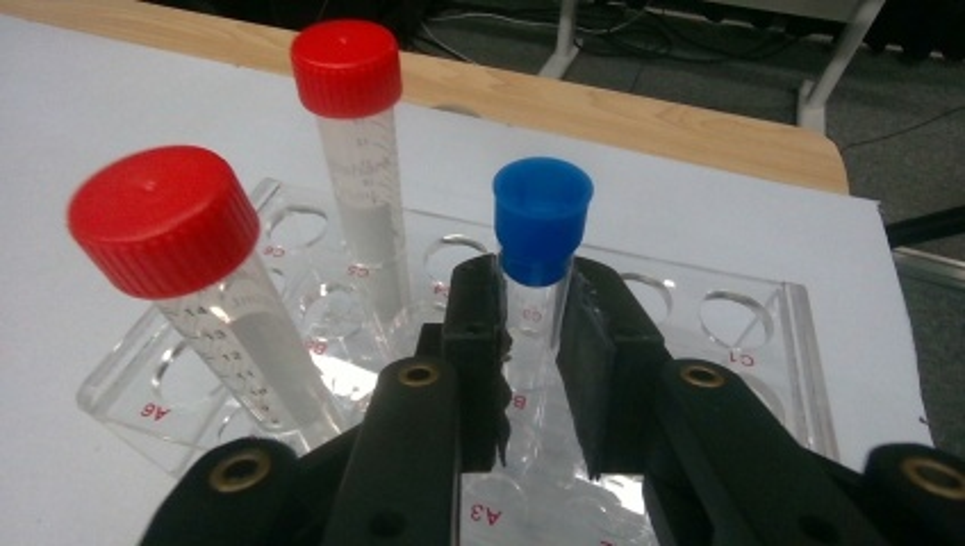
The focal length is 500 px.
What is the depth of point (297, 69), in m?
0.094
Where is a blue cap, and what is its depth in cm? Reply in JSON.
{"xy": [540, 187], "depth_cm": 6.8}
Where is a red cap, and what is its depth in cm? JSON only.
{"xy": [162, 217], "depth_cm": 6.1}
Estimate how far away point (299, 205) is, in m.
0.151
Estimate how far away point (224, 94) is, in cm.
32.0
